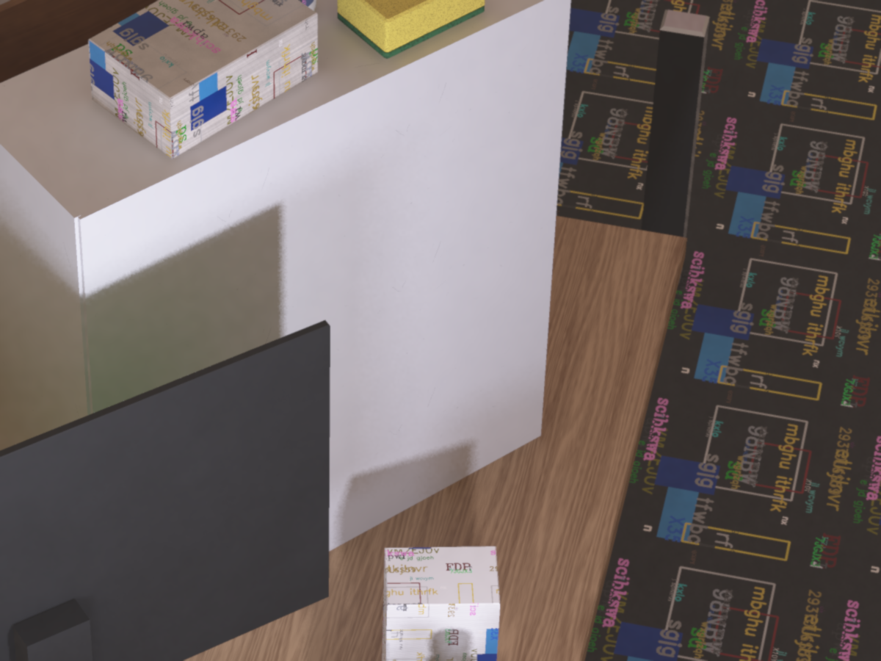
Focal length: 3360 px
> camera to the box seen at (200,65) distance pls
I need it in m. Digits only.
2.63
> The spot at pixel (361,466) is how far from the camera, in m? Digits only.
3.04
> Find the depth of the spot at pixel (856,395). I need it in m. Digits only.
4.33
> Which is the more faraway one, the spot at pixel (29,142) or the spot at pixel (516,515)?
spot at pixel (516,515)
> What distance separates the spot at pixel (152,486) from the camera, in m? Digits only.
2.64
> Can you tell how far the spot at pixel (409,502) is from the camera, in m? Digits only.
3.12
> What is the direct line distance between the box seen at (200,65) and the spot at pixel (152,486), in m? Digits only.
0.33
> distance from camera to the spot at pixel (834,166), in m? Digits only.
4.65
